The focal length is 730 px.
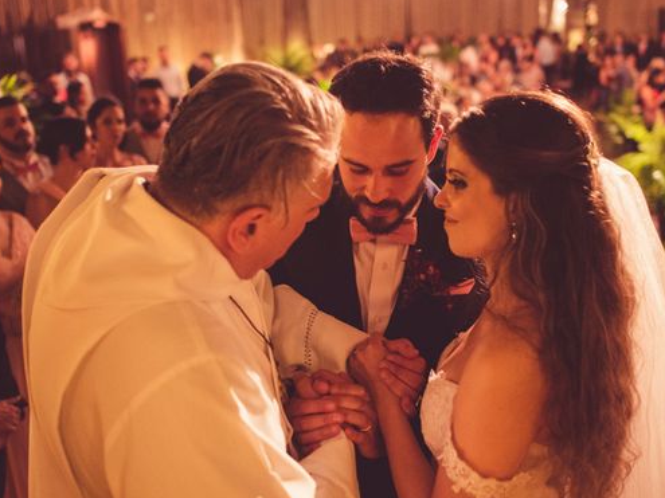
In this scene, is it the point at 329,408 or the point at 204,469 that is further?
the point at 329,408

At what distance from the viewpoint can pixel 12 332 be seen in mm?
3546

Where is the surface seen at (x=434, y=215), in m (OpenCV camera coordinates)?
(0.32, -0.11, 2.28)

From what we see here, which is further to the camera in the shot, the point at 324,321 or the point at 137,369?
the point at 324,321

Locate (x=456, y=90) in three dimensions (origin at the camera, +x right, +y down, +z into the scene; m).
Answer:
(2.01, -2.58, 11.76)

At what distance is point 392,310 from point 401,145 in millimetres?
509

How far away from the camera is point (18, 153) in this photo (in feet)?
16.5

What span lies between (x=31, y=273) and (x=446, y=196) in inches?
37.2

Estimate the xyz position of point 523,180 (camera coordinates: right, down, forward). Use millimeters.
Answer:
(434, -156, 1637)

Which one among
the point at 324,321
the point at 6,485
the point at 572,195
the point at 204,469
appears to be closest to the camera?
the point at 204,469

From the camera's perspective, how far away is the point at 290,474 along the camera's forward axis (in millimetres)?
1236

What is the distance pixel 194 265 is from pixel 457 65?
15038 mm

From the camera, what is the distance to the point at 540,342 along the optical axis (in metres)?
1.61

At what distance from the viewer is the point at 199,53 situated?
15.7 m

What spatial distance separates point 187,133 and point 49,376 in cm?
48

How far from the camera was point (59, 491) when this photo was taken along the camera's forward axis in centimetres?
134

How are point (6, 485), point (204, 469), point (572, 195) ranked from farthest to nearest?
point (6, 485), point (572, 195), point (204, 469)

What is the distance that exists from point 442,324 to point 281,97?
1137mm

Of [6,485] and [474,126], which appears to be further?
[6,485]

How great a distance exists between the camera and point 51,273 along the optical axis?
1.31 meters

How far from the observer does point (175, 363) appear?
1191 mm

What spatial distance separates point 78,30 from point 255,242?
1183 centimetres

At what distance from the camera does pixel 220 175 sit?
125 centimetres
